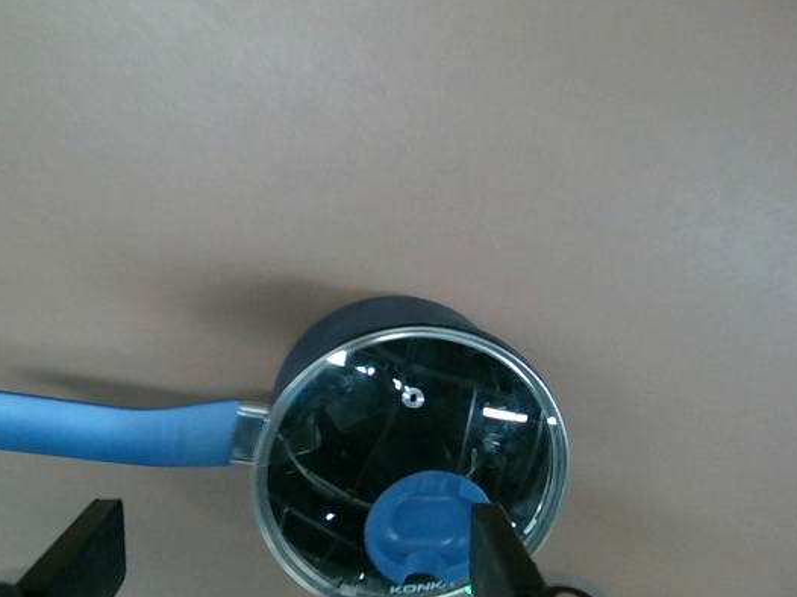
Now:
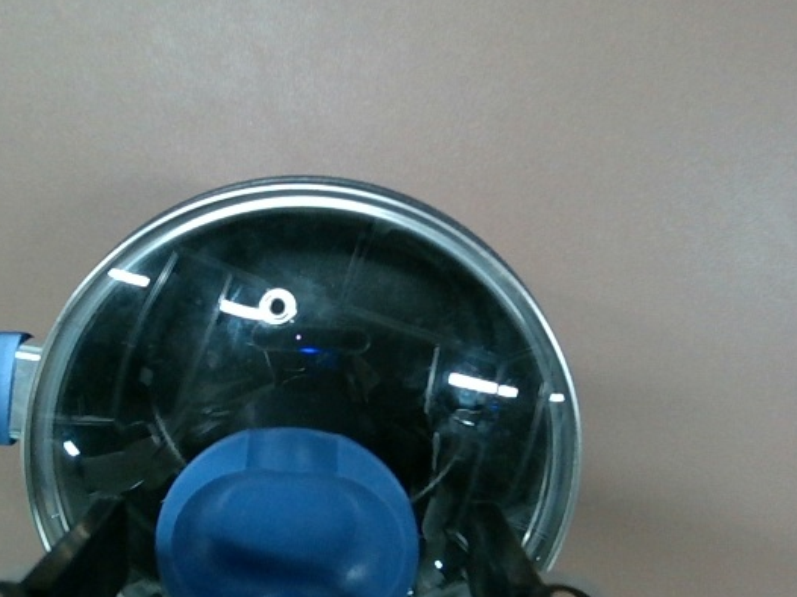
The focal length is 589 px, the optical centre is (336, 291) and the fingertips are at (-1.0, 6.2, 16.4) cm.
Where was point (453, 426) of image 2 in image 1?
[487, 446]
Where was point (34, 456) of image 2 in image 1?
[259, 477]
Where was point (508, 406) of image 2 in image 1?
[521, 428]
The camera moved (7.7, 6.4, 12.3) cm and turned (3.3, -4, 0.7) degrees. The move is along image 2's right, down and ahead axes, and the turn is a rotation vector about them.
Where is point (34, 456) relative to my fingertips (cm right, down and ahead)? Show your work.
Same point in image 1: (259, 477)
Lens distortion: small
Without the rotation = (259, 477) rotated by (-3.3, 4, -0.7) degrees = (302, 514)
Parallax in x = 302 - 34 = 268 px
Pixels from centre = 302 - 336 = -34 px
Depth = (focal length × move right - pixels from centre × move ahead) / parallax = (589 × 7.7 - (-34) × 12.3) / 268 = (4535.3 - (-418.2)) / 268 = 4953.5 / 268 = 18.5 cm
Right of the camera = (x - centre x) × depth / focal length = (34 - 336) × 18.5 / 589 = -9.5 cm
Down from the camera = (y - centre y) × depth / focal length = (456 - 291) × 18.5 / 589 = 5.2 cm
Offset = (right, down, depth) - fingertips = (-9.5, 5.2, 18.5) - (-1.0, 6.2, 16.4) = (-8.5, -1.0, 2.1) cm
Would closing now pinch that exact spot? no
